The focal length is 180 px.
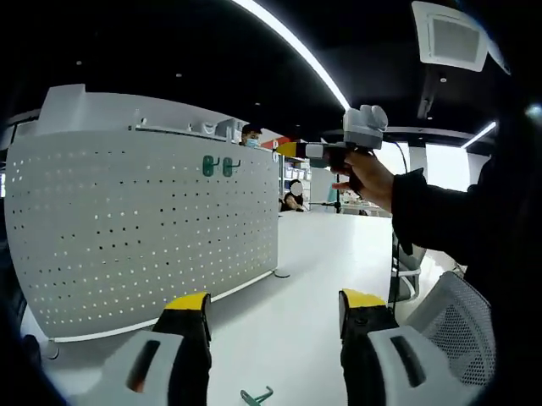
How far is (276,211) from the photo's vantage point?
0.543 metres

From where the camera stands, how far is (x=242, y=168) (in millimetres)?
423

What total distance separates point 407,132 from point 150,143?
5665mm

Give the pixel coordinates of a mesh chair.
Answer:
(457, 321)

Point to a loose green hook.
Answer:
(251,400)

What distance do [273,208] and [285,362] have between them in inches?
16.08

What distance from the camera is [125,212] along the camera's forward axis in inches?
8.80

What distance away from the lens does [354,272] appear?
1.720 ft

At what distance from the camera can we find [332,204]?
84.20 inches

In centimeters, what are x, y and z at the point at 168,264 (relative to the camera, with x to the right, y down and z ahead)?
(-20.2, 10.5, 29.1)

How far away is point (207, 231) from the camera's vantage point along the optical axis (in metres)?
0.360

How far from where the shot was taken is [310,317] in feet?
1.073

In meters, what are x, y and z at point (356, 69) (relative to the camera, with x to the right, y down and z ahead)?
(1.335, -2.251, 1.992)

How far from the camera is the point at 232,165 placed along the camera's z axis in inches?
15.62

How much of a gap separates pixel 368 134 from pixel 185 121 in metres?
3.123

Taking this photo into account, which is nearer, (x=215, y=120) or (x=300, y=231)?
(x=300, y=231)

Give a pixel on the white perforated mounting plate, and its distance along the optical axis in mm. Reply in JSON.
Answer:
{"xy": [144, 228], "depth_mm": 253}

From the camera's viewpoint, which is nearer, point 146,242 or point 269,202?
point 146,242

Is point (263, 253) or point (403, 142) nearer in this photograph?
point (263, 253)

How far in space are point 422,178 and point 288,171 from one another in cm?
409.3
